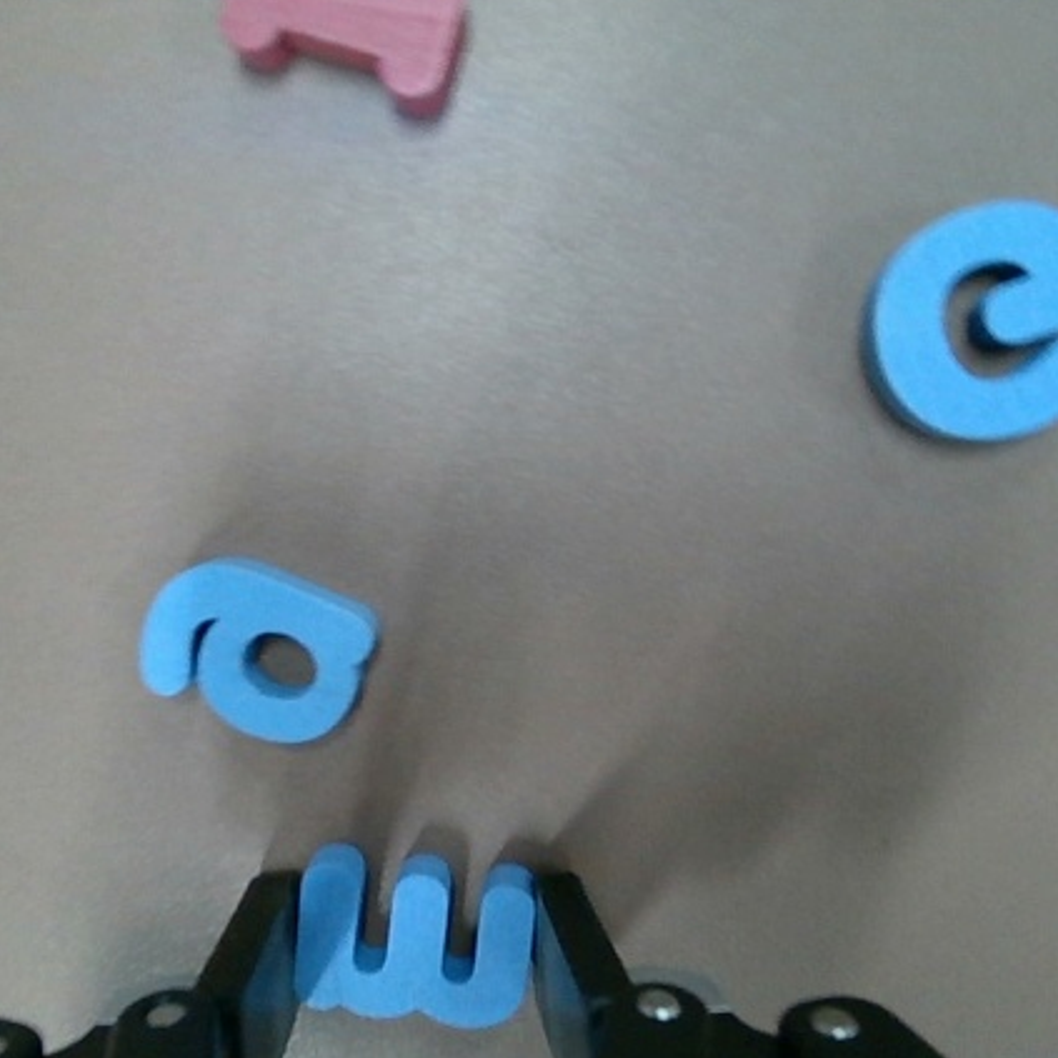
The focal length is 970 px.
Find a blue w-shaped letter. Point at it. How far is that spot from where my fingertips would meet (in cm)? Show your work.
Where the fingertips would meet: pixel (419, 919), depth ≈ 16.4 cm
Blue w-shaped letter: pixel (418, 941), depth ≈ 14.9 cm
Forward = object depth - fingertip depth = 14.9 - 16.4 = -1.5 cm
Right of the fingertips ≈ 0.1 cm
Down from the fingertips ≈ -0.2 cm
Straight-line distance = sqrt(forward^2 + right^2 + down^2) = sqrt((-1.5)^2 + 0.1^2 + (-0.2)^2) = 1.5 cm
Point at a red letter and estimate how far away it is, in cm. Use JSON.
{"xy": [348, 26], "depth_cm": 13.2}
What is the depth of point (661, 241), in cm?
14.0
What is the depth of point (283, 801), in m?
0.154
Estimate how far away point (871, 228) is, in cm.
13.8
